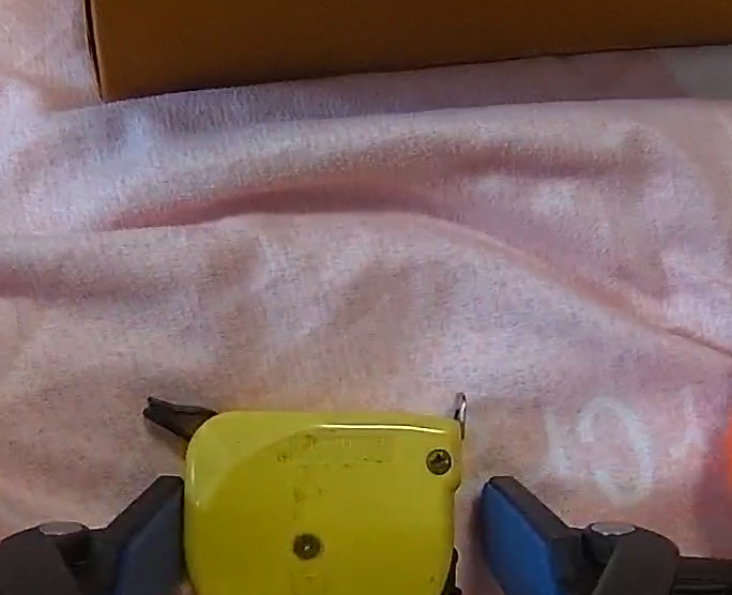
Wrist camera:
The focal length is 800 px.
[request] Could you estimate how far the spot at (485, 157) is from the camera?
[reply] That's 18.1 cm.
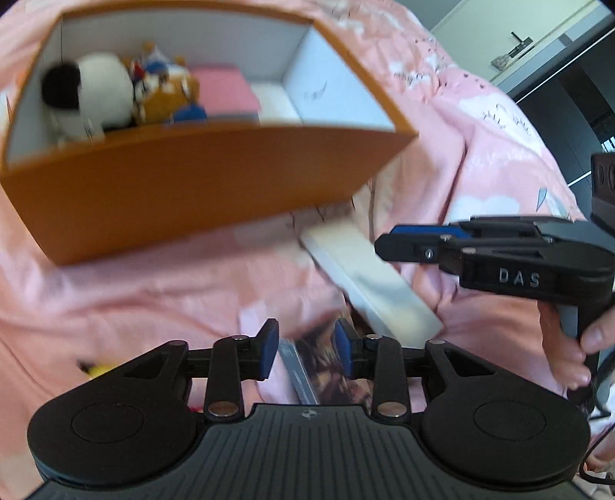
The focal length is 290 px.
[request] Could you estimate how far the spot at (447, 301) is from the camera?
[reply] That's 27.5 cm.
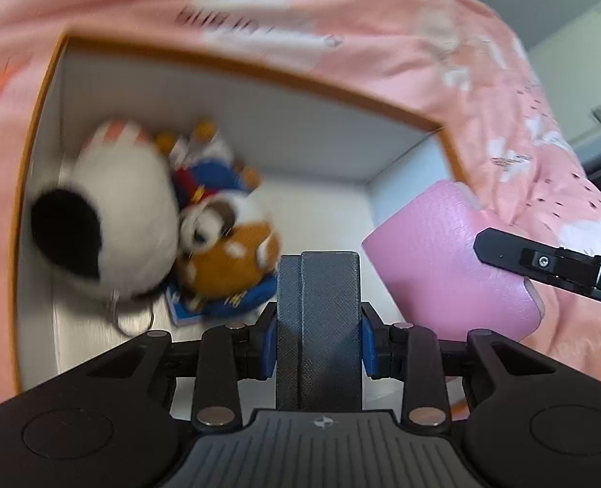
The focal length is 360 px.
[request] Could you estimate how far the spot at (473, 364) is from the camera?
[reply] That's 8.3 cm.
